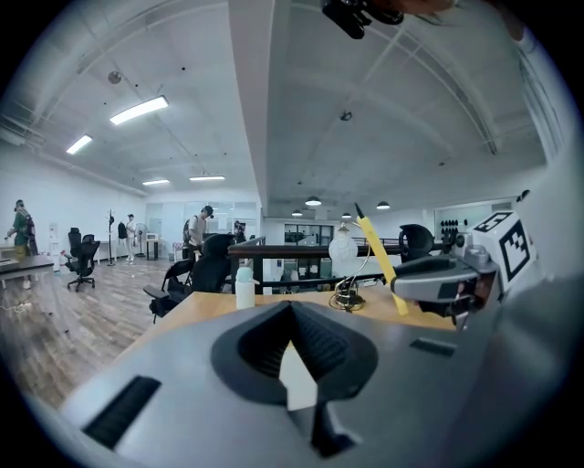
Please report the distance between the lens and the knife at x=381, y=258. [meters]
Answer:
0.154 meters
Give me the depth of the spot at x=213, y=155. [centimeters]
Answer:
375.8 centimeters
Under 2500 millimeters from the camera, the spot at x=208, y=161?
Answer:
no
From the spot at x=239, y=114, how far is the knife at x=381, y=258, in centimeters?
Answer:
366.3 centimeters
